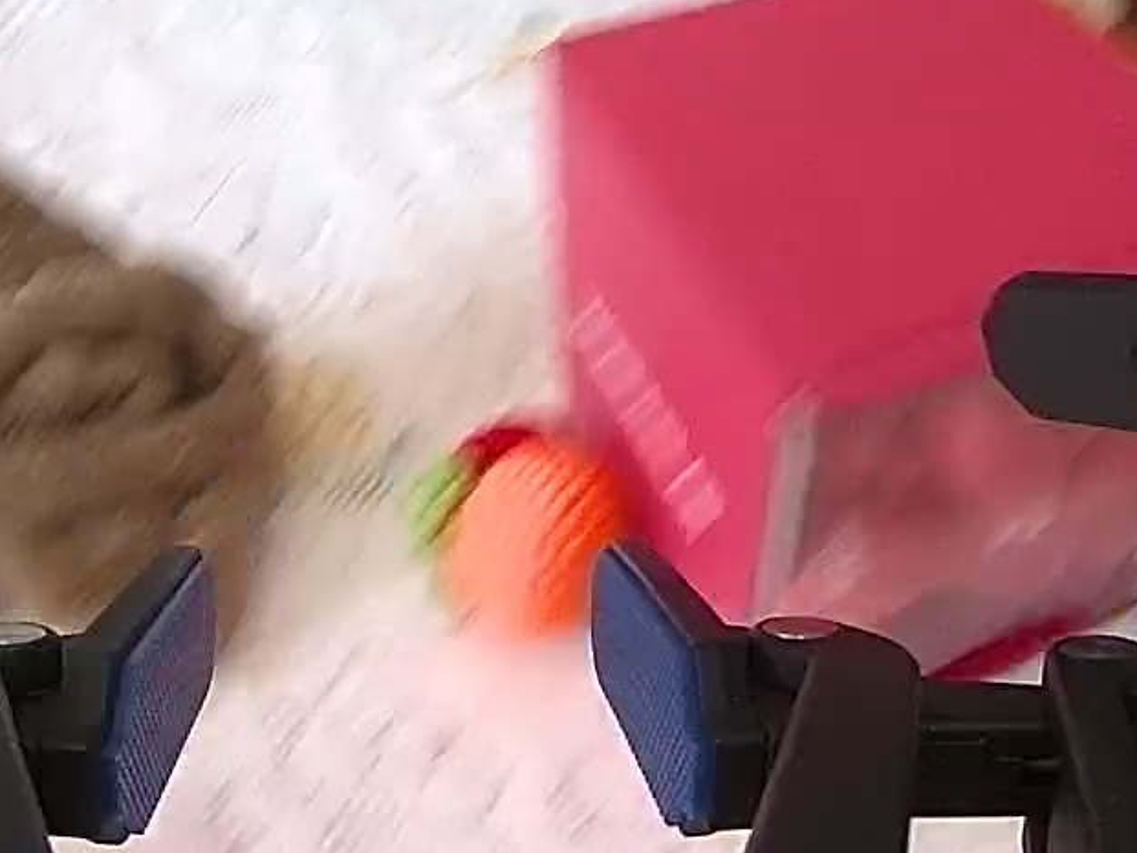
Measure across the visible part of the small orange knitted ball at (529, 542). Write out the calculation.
Real size ≈ 4.5 cm
Edges: (489, 629), (574, 447)
Size in pixels = √((574 − 489)² + (629 − 447)²) = 201 px
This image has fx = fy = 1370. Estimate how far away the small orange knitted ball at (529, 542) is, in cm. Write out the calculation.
Distance from the camera = focal length × real size / size in pixels = 1370 × 4.5 / 201 = 30.7 cm
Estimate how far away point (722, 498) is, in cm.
23.5
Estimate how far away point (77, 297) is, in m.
0.318
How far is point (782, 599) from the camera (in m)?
0.234
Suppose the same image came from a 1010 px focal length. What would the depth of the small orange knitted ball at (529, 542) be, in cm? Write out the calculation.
Distance from the camera = focal length × real size / size in pixels = 1010 × 4.5 / 201 = 22.6 cm
